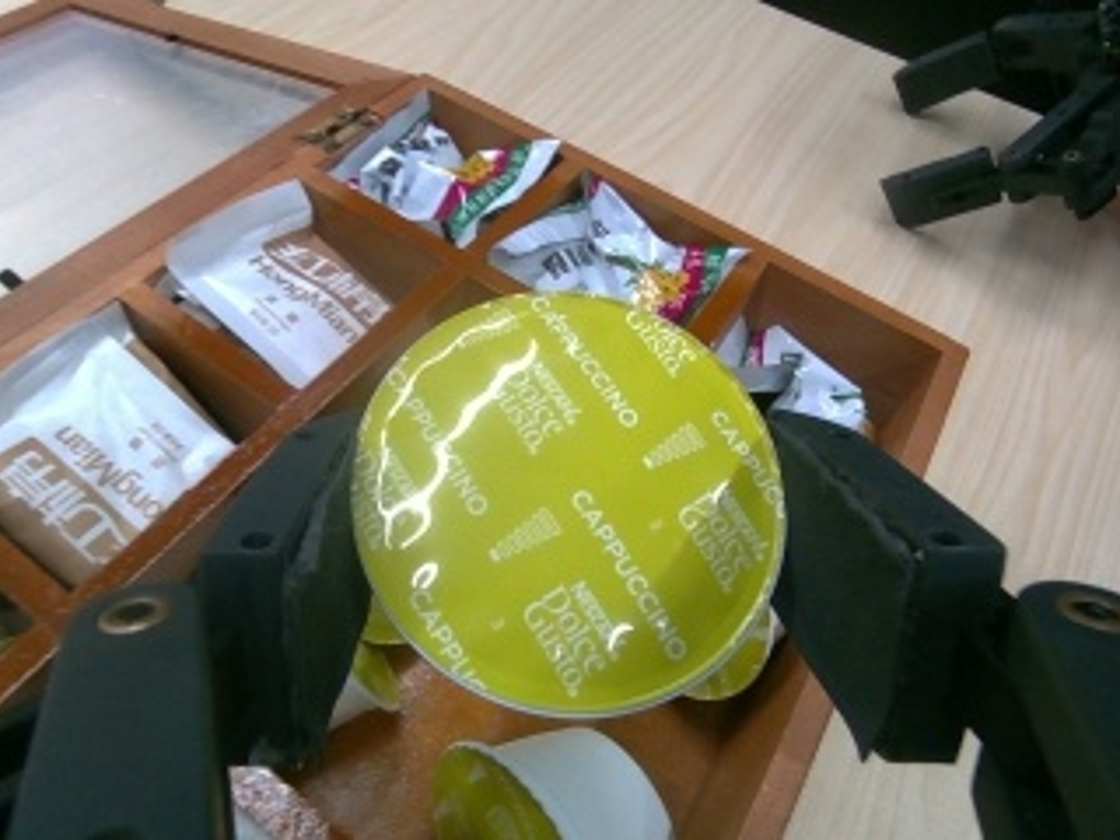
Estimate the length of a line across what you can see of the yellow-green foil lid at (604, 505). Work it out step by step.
True size ≈ 5.0 cm
Edge pixels: (355, 505), (782, 505)
Size in the image = 782 - 355 = 427 px
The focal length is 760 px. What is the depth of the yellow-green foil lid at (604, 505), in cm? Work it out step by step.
Distance = focal length · true size / size in the image = 760 · 5.0 / 427 = 8.9 cm
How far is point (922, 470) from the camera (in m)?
0.18
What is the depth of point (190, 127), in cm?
28.2
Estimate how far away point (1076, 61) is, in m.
0.31
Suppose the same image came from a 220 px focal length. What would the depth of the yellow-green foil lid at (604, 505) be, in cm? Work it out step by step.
Distance = focal length · true size / size in the image = 220 · 5.0 / 427 = 2.6 cm
